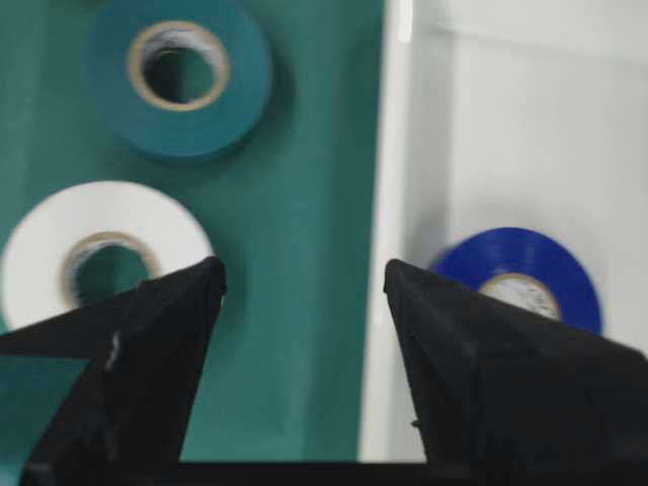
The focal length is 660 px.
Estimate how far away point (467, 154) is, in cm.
29.2
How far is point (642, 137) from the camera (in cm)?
30.7
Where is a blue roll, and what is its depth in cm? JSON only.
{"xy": [134, 32], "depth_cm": 25.7}
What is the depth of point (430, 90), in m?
0.293
